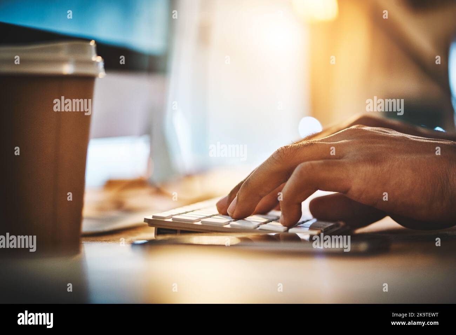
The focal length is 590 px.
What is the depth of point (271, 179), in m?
0.384
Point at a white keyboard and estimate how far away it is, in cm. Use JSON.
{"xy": [227, 224], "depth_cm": 36.3}
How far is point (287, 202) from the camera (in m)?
0.363
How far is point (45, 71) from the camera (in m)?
0.335
